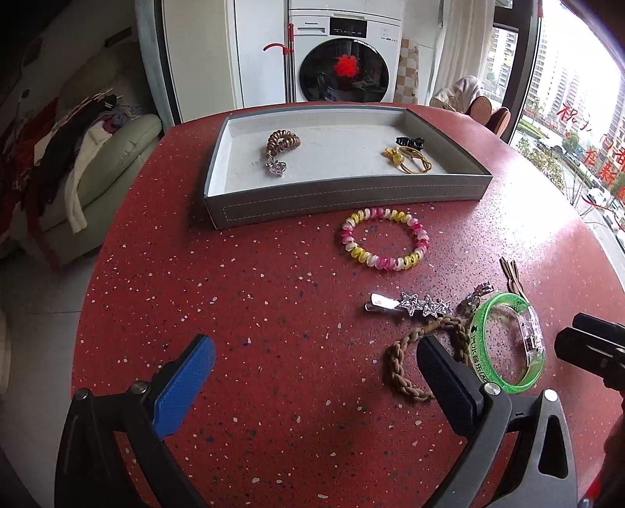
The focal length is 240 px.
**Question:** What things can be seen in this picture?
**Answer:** A speckled red table holds a grey tray, hair ties, a beaded bracelet, a hair clip, a braided band and a clear green ring, with black gripper jaws in front and a washing machine, a green seat with clothes and a window behind.

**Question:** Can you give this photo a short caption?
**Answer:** Sorting hair accessories on a red table

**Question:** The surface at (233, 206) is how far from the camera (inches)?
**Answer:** Roughly 6.9 inches.

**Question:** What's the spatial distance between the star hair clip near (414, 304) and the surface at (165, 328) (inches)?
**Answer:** Roughly 6.7 inches.

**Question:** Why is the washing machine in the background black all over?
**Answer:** It isn't black all over; the machine is white with a dark round door.

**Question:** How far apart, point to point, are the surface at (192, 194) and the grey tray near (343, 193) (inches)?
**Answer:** Roughly 6.4 inches.

